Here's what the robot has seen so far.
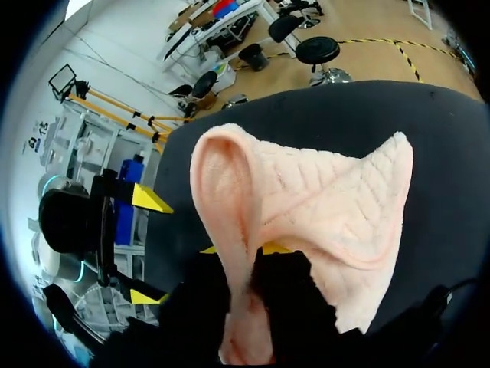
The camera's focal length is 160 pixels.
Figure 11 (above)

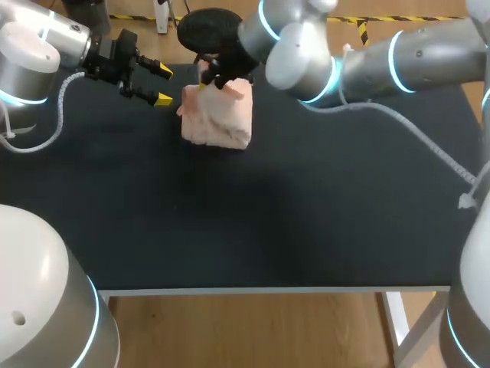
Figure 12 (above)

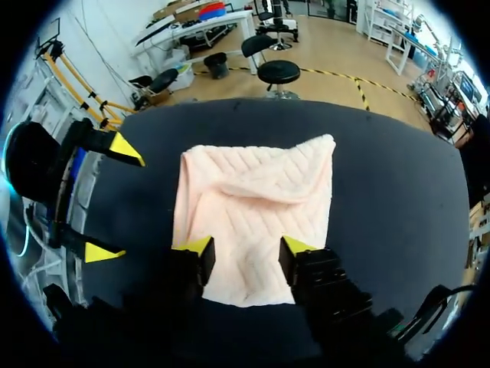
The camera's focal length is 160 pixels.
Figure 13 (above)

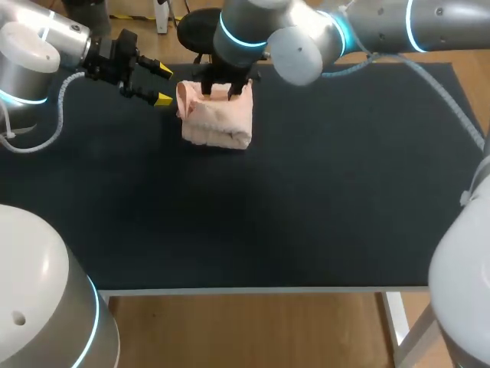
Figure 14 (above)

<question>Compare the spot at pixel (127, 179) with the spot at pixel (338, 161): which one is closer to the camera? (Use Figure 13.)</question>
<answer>spot at pixel (338, 161)</answer>
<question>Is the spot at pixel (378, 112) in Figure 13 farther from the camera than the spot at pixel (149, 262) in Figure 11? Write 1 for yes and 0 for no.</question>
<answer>1</answer>
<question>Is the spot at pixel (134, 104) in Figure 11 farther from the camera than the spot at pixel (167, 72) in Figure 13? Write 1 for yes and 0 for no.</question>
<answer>1</answer>
